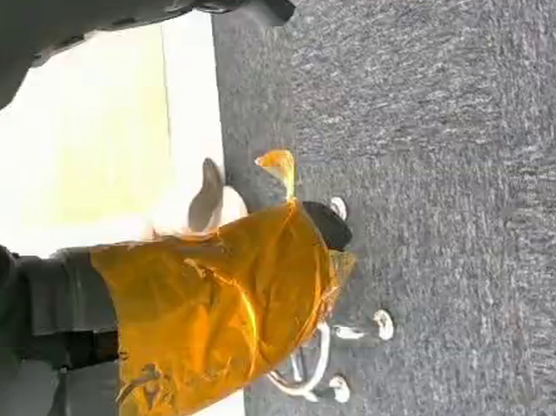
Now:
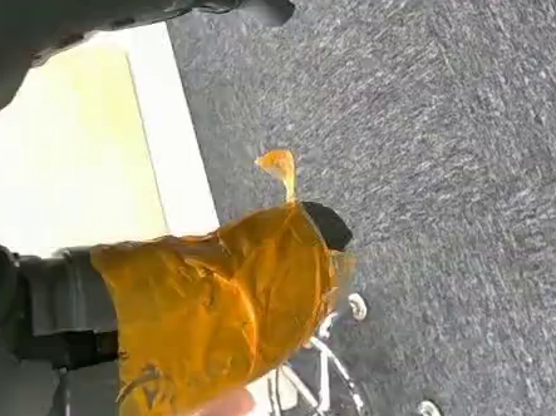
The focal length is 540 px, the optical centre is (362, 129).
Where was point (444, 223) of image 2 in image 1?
[443, 156]
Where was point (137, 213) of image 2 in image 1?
[138, 68]
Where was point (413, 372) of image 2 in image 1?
[377, 283]
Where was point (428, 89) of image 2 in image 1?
[462, 19]
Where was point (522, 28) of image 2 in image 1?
out of view
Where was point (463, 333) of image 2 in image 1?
[434, 262]
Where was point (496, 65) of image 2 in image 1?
[539, 13]
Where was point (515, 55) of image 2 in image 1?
out of view
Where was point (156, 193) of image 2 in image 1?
[160, 52]
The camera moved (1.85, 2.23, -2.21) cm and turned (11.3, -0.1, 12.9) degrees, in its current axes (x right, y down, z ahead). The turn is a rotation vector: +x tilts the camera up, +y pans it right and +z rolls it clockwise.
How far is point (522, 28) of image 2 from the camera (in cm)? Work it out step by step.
Match in image 1: out of view, so can't triangulate
Depth ~ 58.4 cm
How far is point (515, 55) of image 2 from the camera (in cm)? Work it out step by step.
Match in image 1: out of view, so can't triangulate
Depth ~ 59.5 cm
